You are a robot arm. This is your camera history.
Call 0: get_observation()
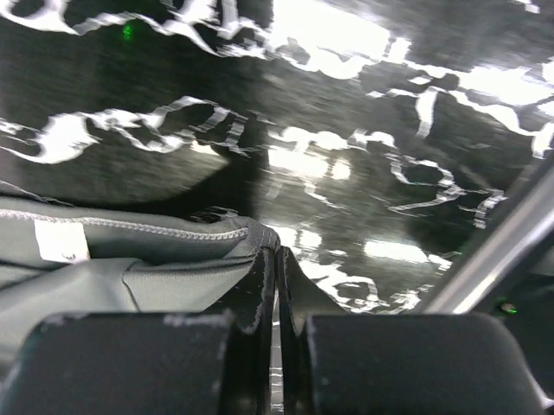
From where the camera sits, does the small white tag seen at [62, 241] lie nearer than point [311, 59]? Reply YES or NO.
NO
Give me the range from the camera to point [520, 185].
19.4 centimeters
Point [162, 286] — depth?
18.7 centimeters
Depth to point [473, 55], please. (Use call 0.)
14.3 centimeters
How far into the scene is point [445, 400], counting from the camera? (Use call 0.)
2.9 centimeters
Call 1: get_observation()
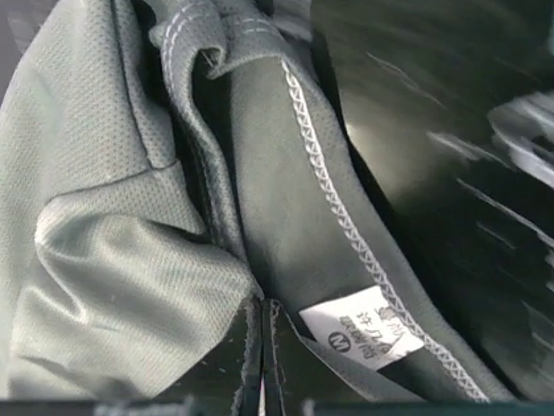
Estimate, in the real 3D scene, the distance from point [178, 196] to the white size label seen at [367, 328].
6.1 centimeters
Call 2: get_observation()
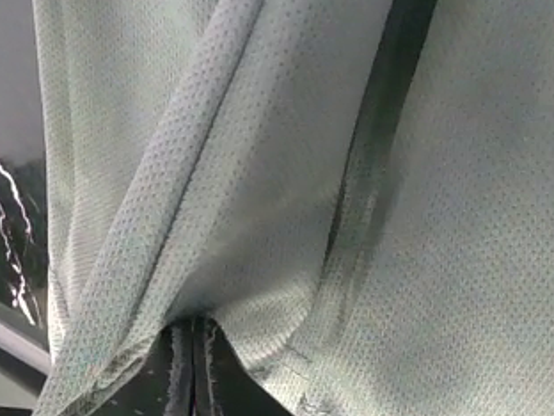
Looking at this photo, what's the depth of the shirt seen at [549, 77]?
12.0 centimeters
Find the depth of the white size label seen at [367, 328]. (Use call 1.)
13.8 centimeters
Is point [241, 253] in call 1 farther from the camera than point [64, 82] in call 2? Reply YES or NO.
NO
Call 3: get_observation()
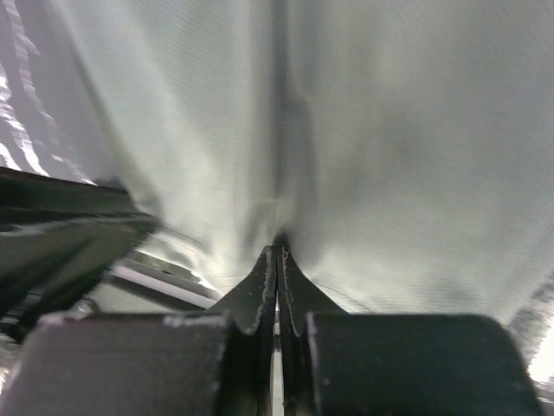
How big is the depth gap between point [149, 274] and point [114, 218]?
9.3 centimeters
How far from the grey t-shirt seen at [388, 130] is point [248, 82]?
5.3 centimeters
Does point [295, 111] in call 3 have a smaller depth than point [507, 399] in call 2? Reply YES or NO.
YES
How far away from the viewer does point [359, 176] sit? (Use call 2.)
14.2 centimeters
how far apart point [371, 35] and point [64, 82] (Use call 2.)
8.9 centimeters
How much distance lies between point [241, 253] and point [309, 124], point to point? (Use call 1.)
3.9 centimeters
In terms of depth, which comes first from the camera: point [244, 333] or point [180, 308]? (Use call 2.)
point [180, 308]
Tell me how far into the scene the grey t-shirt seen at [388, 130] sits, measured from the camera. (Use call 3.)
11.4 centimeters
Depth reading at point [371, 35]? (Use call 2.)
12.0 centimeters
